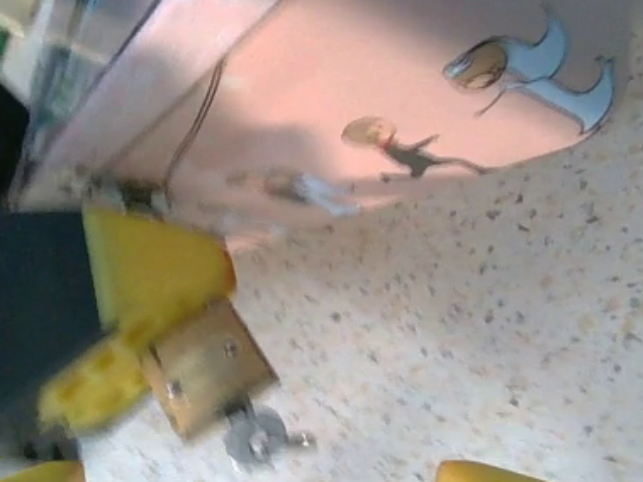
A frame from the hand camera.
can see the padlock = yes
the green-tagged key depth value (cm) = not in this picture
key in view = yes
the pink tin at (452, 39) camera range (cm) = 12.2
